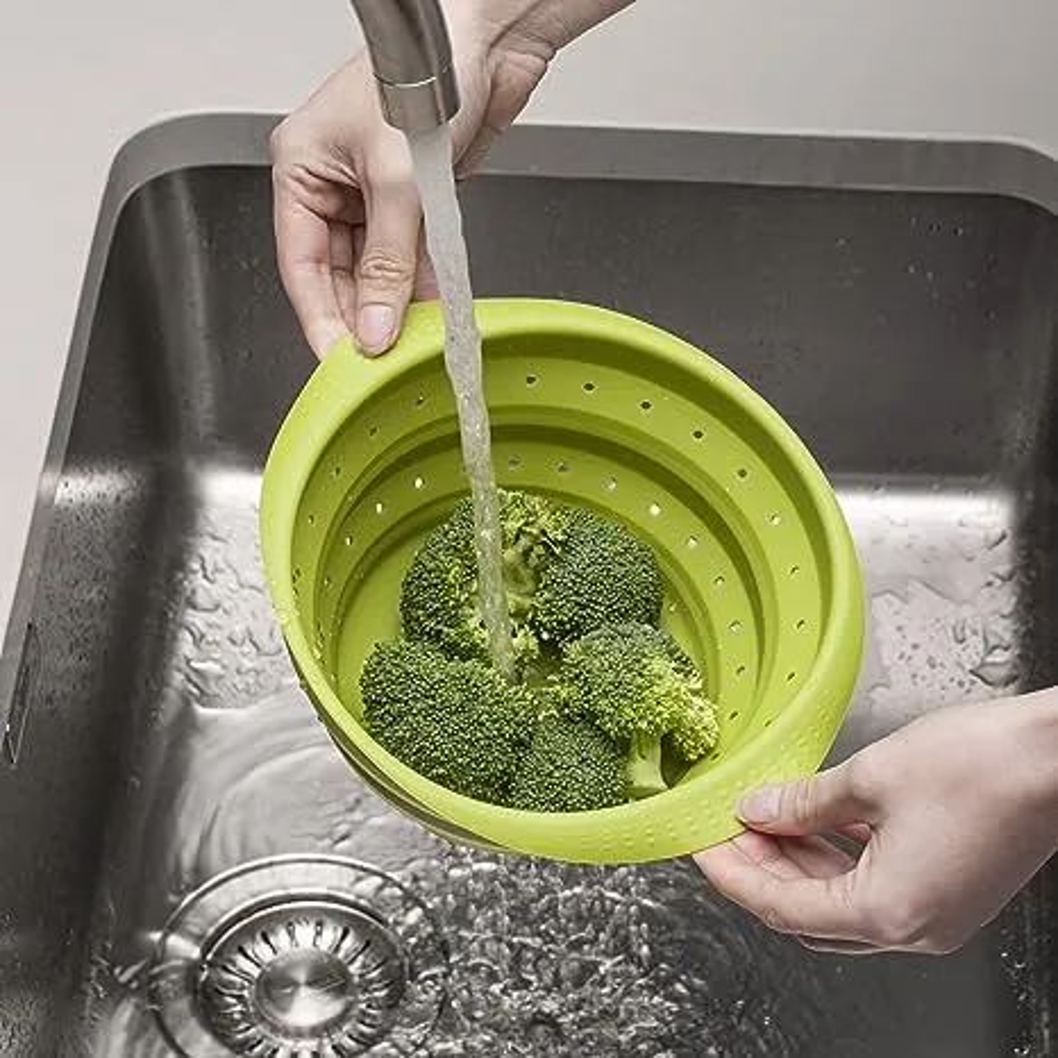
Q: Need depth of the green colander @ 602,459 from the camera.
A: 1144 mm
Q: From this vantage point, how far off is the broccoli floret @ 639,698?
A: 1074 mm
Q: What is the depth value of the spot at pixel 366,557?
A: 1137 mm
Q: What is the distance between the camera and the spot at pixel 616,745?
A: 1094 mm
